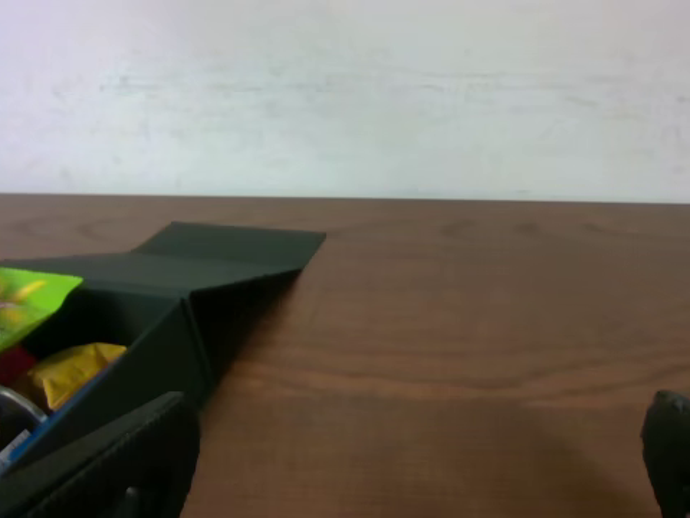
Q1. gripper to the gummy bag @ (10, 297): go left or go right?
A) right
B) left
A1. B

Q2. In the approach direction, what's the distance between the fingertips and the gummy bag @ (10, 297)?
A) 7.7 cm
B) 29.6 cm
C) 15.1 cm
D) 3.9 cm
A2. C

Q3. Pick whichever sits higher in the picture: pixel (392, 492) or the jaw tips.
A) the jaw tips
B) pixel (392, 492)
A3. A

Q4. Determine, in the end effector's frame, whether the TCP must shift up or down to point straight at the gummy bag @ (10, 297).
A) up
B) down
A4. B

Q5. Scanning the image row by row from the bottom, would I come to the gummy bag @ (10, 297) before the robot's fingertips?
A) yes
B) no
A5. B

